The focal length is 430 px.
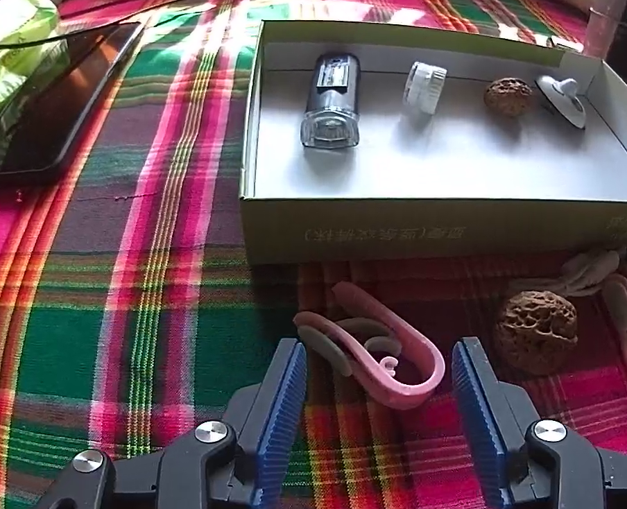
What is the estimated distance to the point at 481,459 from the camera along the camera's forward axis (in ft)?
0.264

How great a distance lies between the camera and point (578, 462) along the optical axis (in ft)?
0.201

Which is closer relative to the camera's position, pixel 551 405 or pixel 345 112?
pixel 551 405

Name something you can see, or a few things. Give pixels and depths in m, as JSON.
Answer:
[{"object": "box", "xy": [449, 227], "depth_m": 0.148}, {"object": "pink clip", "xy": [380, 358], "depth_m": 0.133}]

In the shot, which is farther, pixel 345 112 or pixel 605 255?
pixel 345 112

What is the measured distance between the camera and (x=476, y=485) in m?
0.116

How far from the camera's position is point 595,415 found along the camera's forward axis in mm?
127

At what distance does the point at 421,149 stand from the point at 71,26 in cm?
33.0

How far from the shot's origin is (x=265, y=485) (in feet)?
0.244

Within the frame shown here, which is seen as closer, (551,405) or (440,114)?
(551,405)

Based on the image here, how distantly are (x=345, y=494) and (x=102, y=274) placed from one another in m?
0.122

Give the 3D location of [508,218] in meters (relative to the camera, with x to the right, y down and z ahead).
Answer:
(0.071, -0.013, 0.146)

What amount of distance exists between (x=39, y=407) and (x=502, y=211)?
0.604 feet

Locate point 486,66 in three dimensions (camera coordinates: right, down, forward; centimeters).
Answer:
(11.0, -12.3, 24.2)

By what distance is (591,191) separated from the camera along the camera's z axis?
0.197m

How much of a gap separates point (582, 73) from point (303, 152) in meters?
0.215

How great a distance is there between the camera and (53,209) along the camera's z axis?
0.178m

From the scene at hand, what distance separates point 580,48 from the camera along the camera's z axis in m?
0.309
